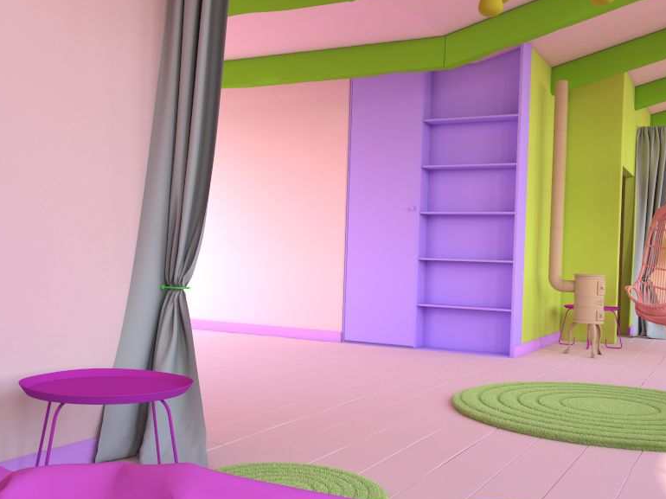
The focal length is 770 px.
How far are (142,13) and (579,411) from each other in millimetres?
3259

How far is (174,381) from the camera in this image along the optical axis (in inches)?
114

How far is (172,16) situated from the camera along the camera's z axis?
3.58m

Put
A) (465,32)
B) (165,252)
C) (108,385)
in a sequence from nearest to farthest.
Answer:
(108,385) → (165,252) → (465,32)

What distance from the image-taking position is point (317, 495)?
1456mm

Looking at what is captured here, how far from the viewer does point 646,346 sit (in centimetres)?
891

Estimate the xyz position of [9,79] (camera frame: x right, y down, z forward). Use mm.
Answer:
(-1205, -633, 2850)

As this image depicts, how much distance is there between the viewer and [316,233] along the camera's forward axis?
840cm

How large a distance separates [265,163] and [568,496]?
20.6 ft

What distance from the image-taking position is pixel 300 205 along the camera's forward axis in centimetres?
851

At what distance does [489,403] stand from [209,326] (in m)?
4.96

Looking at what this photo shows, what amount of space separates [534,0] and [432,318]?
3.25 meters

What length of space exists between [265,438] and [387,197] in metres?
4.51

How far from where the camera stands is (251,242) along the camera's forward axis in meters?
8.80

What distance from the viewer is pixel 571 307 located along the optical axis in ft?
28.1

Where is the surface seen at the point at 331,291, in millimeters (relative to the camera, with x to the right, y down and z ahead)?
(-14, 450, 8300)

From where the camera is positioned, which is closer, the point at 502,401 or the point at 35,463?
the point at 35,463

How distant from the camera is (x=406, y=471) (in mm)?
3317

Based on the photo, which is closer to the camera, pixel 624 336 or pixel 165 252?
pixel 165 252

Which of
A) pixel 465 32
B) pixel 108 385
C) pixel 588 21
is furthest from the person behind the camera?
pixel 588 21

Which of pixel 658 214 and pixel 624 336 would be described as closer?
pixel 658 214

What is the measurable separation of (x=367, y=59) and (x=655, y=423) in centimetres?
434

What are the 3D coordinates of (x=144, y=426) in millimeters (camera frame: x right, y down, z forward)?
(-858, 805, 3457)
